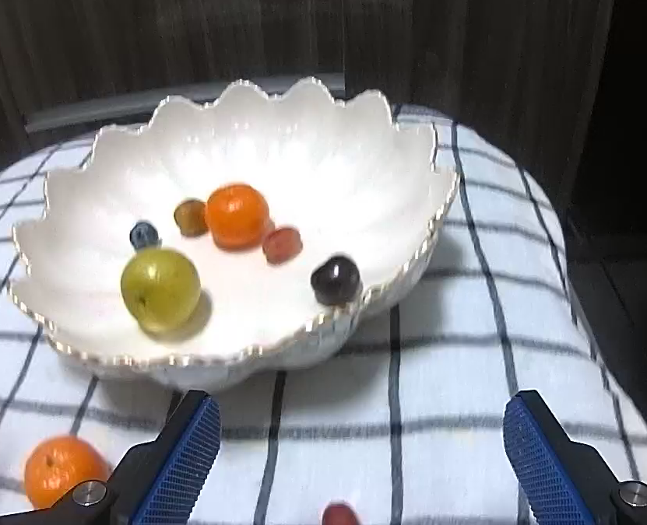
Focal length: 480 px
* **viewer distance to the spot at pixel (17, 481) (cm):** 21.0
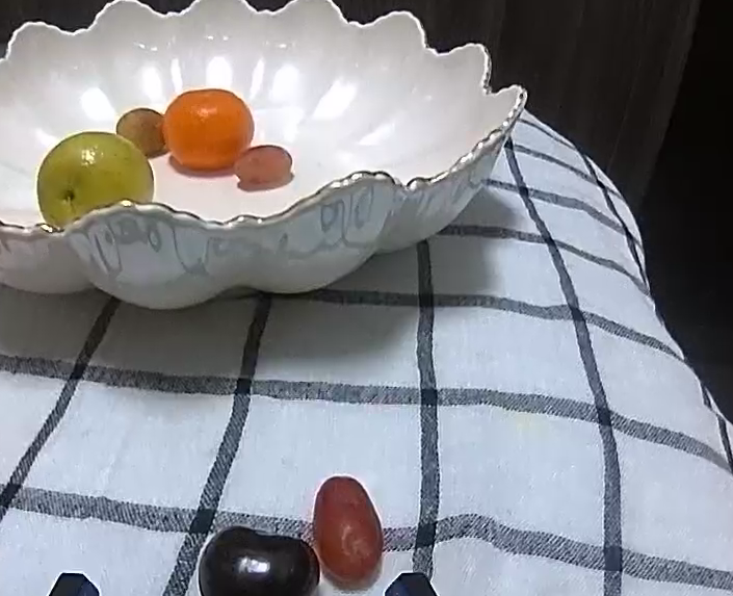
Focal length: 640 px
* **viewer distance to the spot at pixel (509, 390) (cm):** 21.6
